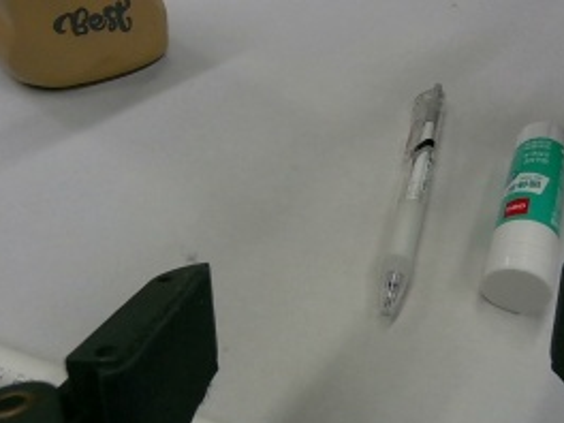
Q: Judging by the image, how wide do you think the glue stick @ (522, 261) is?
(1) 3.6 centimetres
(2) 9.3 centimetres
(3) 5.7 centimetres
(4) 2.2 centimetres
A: (4) 2.2 centimetres
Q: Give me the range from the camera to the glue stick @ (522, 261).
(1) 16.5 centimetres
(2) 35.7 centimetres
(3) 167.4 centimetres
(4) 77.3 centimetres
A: (1) 16.5 centimetres
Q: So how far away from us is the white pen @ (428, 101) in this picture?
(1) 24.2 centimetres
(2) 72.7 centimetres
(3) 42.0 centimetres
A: (1) 24.2 centimetres
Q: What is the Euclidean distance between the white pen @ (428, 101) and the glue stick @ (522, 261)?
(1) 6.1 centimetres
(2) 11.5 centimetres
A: (2) 11.5 centimetres
